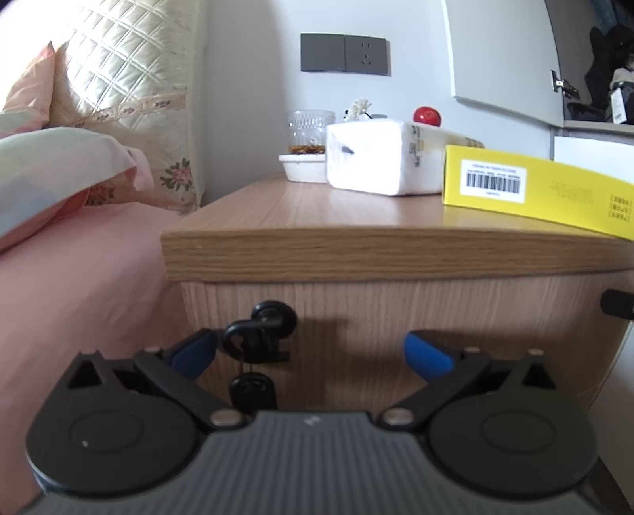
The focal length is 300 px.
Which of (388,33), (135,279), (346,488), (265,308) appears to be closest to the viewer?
(346,488)

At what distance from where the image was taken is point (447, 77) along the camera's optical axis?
48.2 cm

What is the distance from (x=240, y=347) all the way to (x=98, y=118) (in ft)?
1.557

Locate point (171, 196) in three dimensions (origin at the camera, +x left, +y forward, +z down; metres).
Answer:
(0.229, 0.422, -0.106)

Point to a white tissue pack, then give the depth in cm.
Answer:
[377, 159], 20.0 cm

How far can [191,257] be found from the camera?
12.3 centimetres

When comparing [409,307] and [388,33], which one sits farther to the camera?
[388,33]

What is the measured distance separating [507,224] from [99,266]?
0.296 metres

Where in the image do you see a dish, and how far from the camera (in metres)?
[309,134], 0.399 metres

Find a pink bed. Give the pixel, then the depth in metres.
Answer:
(79, 270), 0.179 metres

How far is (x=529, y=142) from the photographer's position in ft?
1.744

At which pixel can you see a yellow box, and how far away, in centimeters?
[535,190], 14.3 centimeters

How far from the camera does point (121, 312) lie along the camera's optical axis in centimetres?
20.2

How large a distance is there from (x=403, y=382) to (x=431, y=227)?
0.319 feet

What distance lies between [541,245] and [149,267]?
0.320m

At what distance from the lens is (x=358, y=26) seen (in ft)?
1.448

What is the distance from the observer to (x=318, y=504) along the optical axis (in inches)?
1.42

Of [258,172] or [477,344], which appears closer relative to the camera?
[477,344]

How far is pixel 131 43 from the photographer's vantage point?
1.014ft

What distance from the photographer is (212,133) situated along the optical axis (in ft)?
1.659

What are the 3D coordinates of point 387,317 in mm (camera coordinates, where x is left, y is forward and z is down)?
(-37, 145, 28)
